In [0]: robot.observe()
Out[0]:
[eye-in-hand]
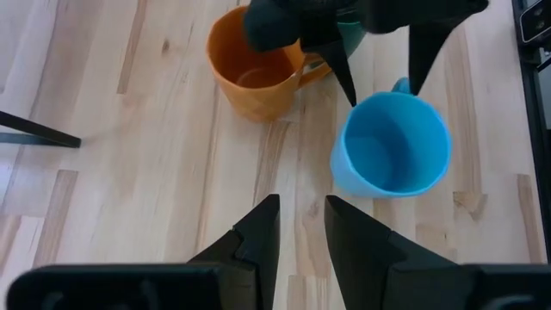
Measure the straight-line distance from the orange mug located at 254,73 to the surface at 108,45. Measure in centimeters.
approx. 18.7 cm
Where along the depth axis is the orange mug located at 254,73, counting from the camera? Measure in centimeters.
approx. 33.0 cm
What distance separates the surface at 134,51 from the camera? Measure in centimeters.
approx. 34.2 cm
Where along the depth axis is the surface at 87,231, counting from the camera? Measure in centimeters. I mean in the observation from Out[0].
approx. 29.2 cm
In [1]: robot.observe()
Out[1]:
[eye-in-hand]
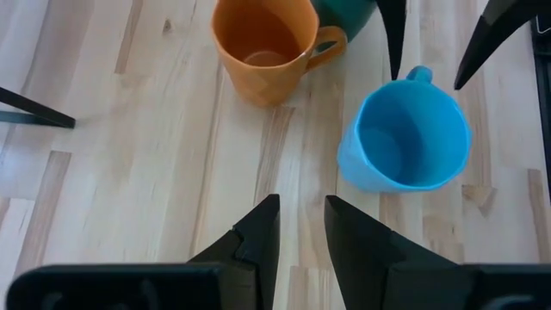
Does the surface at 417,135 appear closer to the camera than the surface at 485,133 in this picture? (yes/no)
yes
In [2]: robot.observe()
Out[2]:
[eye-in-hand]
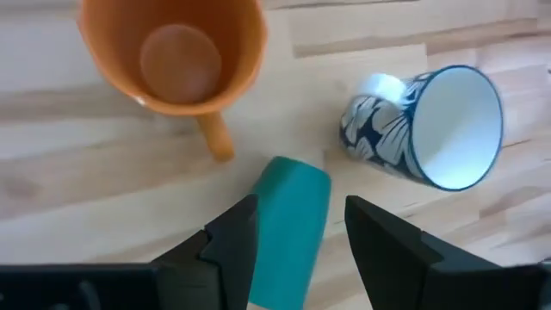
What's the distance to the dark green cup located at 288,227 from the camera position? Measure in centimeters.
approx. 18.9 cm
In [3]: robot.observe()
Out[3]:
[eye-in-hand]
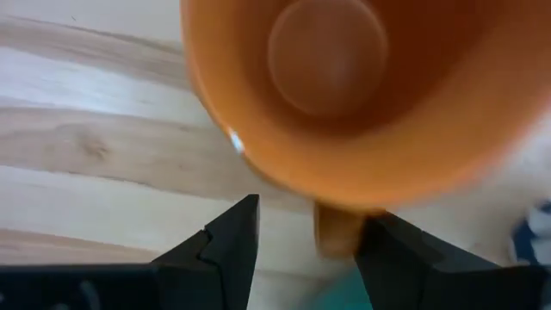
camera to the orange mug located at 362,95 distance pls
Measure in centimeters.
approx. 15.0 cm
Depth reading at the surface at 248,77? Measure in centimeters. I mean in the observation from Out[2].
approx. 14.8 cm
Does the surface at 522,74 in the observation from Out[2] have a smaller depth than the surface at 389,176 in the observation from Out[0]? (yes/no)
no
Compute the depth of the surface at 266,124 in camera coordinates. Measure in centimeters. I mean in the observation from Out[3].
approx. 8.8 cm
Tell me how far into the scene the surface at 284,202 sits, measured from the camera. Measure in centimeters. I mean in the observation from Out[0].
approx. 30.4 cm
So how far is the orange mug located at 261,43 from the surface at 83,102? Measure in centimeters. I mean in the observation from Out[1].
approx. 20.6 cm
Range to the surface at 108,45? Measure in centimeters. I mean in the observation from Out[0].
approx. 34.3 cm
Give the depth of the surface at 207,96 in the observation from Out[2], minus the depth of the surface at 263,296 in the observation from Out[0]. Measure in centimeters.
15.7 cm
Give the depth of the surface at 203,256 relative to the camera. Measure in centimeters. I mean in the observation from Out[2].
approx. 6.1 cm
